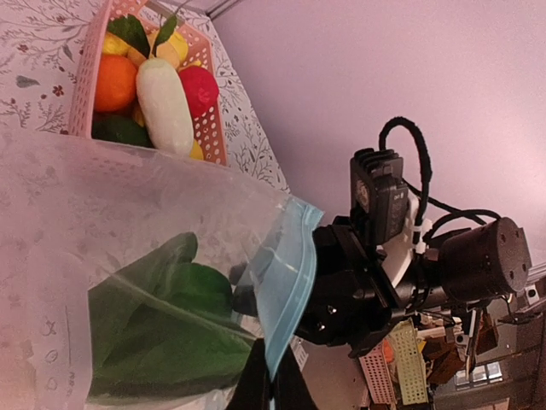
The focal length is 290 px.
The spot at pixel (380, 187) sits 0.16 m from the camera.
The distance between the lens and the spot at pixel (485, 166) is 0.58 m.
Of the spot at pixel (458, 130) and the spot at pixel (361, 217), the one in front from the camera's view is the spot at pixel (361, 217).
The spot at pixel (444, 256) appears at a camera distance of 0.20 m.
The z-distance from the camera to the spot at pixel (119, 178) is 0.31 m.
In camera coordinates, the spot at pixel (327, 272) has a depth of 0.21 m.
